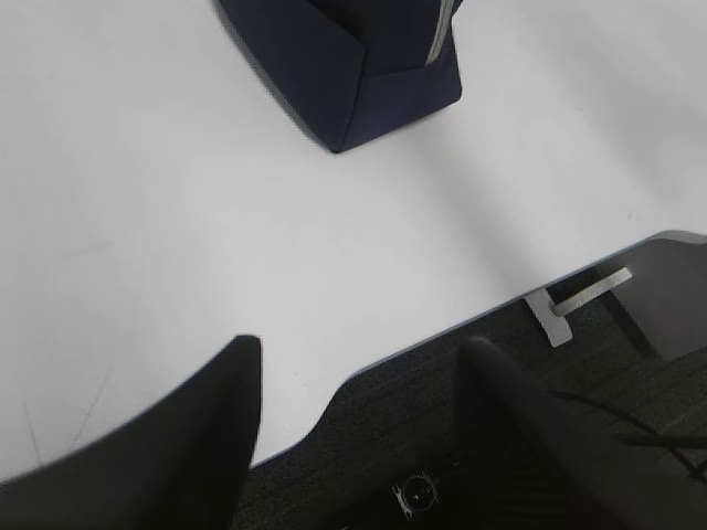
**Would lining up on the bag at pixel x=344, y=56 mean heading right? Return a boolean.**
False

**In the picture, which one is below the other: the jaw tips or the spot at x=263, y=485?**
The spot at x=263, y=485

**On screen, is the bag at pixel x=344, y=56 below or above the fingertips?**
Above

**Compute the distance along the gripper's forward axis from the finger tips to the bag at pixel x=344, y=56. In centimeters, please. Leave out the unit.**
30.5

